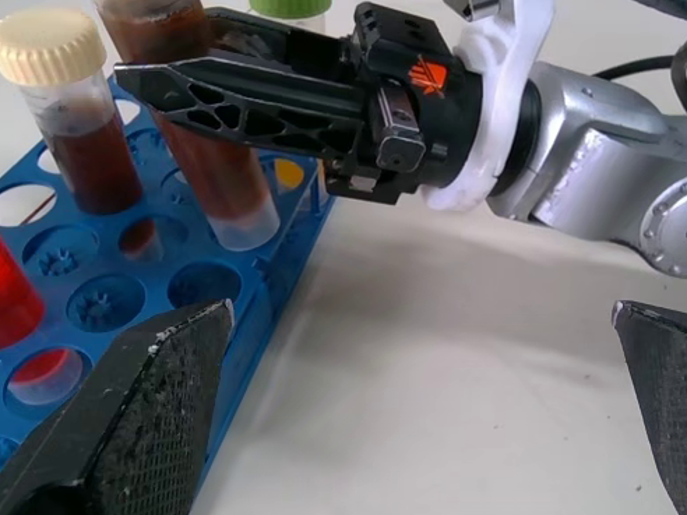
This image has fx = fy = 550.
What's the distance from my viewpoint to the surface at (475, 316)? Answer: about 26.2 cm
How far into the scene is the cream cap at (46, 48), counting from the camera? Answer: about 18.6 cm
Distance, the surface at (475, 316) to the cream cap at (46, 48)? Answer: about 20.2 cm
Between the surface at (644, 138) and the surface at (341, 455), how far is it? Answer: about 16.2 cm
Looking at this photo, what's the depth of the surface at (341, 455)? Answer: about 21.6 cm
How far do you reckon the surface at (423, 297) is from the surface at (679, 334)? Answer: about 19.3 cm
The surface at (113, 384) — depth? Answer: about 6.7 cm
